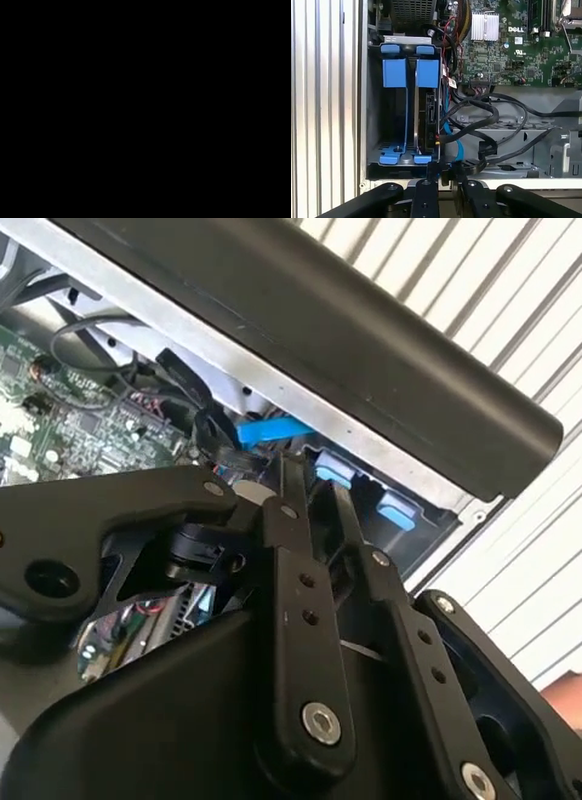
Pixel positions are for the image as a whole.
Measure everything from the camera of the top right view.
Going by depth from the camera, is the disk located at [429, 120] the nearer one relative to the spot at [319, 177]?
yes
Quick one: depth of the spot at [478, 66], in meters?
0.339 meters
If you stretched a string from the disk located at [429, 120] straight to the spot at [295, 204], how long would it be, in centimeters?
29.6 centimeters
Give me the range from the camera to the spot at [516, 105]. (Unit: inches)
14.2 inches
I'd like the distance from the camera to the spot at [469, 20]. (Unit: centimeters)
27.1 centimeters
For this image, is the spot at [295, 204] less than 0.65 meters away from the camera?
yes
